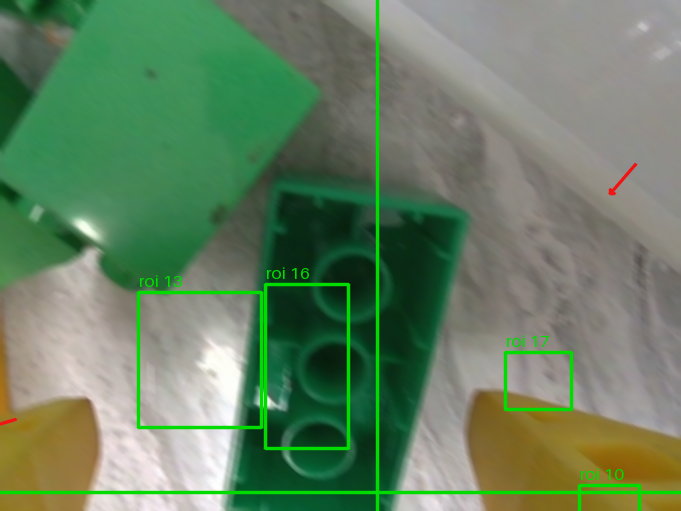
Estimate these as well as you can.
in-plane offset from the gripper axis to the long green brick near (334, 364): right by 1.0 cm, up by 0.9 cm
